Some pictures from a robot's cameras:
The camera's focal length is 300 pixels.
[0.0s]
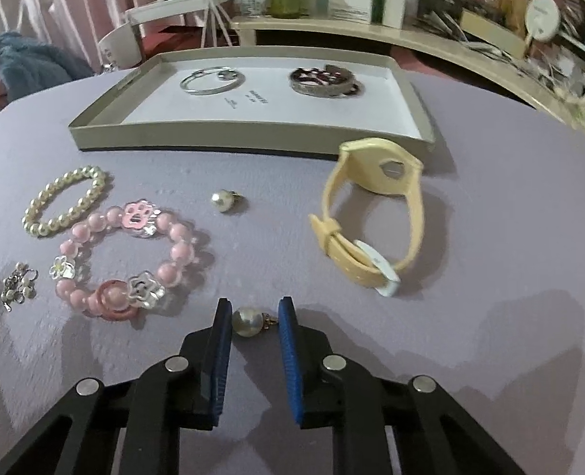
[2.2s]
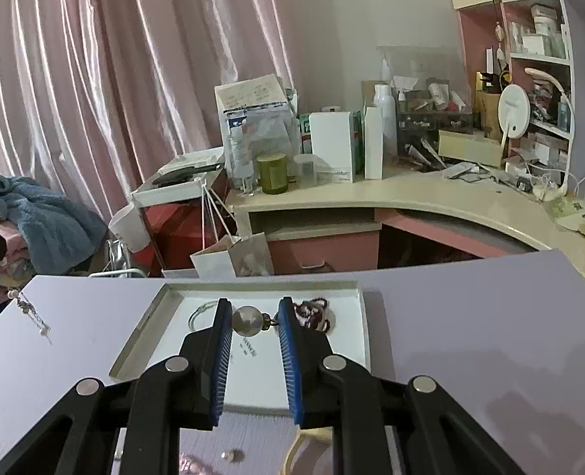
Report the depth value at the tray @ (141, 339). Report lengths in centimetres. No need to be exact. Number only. 35
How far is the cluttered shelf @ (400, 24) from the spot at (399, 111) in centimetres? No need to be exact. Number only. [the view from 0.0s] 57
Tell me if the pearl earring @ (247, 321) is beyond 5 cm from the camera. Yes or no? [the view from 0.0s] Yes
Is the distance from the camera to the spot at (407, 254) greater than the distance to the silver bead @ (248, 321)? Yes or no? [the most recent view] Yes
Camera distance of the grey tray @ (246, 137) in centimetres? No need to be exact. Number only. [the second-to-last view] 19
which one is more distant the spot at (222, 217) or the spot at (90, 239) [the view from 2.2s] spot at (90, 239)
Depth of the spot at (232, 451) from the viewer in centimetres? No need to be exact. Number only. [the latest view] 22
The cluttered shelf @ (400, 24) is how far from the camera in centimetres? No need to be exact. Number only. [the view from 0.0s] 58
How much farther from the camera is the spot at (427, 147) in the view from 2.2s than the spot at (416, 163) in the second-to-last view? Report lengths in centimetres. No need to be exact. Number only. 68
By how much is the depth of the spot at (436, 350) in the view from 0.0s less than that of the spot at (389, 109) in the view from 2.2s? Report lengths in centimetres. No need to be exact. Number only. 72
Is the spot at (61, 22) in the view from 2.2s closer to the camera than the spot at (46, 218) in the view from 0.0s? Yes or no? No
